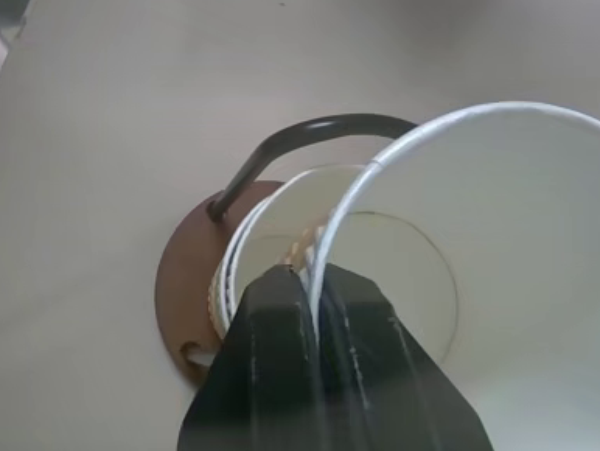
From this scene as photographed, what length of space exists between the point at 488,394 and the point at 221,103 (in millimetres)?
200

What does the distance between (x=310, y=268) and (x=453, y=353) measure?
0.263 ft

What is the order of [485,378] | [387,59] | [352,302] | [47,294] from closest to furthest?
[352,302], [485,378], [47,294], [387,59]

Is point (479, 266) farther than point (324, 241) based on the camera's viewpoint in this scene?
Yes

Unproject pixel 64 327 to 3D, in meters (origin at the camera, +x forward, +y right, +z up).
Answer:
(0.256, -0.102, -0.044)

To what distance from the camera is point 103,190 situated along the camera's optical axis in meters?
0.270

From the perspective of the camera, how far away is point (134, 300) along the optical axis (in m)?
0.267

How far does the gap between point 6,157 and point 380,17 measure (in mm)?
199

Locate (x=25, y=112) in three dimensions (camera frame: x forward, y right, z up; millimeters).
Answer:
(265, -123, 51)

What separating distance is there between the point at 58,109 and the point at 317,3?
0.463ft

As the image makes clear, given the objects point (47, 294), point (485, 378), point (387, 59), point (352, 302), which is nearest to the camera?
point (352, 302)

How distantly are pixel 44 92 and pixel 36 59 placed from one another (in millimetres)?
16

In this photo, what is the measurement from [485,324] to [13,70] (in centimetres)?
22.9

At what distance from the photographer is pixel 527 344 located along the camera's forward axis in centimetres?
13.3

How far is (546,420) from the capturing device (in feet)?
0.389

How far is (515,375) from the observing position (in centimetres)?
13.2

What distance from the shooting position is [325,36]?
31.4 centimetres

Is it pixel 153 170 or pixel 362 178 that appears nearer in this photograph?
pixel 362 178

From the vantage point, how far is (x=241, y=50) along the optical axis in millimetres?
300

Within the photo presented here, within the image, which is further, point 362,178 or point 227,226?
point 227,226

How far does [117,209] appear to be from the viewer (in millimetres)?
271

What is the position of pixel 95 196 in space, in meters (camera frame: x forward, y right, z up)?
(0.269, -0.092, 0.013)

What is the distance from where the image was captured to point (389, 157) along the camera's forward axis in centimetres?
8.8
